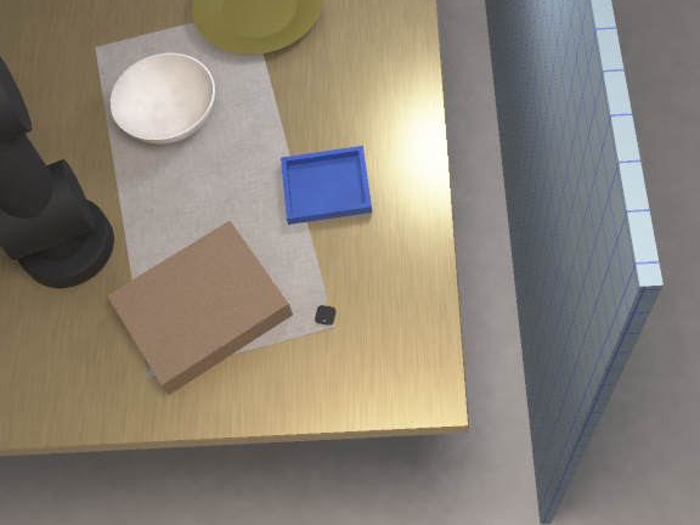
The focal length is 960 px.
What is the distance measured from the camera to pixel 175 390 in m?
1.29

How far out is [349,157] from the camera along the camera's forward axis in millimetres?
1426

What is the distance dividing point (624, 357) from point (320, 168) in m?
0.59

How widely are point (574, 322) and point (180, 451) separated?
0.98m

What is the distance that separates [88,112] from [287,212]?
15.06 inches

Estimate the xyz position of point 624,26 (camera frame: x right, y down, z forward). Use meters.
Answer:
(0.654, -0.564, 2.269)

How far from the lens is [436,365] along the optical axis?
127.7cm

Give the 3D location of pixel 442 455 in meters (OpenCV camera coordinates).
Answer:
(0.180, 0.373, 1.867)

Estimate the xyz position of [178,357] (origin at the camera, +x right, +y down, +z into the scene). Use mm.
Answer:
(-225, 125, 1272)

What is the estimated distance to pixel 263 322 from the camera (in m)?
1.29

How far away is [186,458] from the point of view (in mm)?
1914

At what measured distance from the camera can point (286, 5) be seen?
1563 mm

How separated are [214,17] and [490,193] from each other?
2.622ft

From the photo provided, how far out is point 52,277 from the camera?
135.2 cm

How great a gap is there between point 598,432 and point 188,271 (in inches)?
36.77

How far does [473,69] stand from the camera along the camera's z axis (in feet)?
7.40

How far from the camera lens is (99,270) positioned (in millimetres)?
1380
